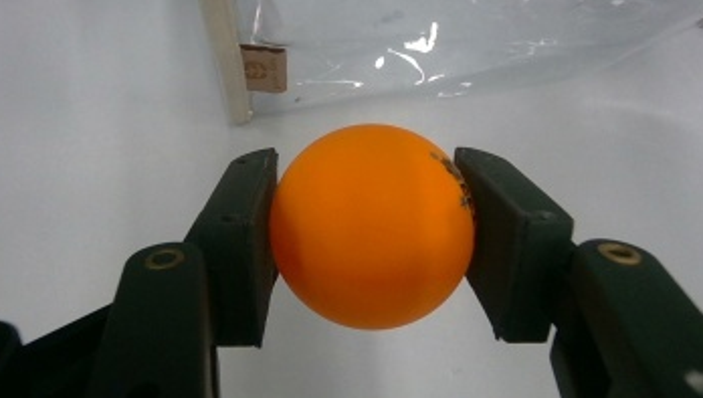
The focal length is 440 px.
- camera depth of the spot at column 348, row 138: 0.091 metres.
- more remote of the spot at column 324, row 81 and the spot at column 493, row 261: The spot at column 324, row 81.
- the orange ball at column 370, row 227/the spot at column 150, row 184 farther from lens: The spot at column 150, row 184.
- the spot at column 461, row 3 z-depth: 0.229 metres.
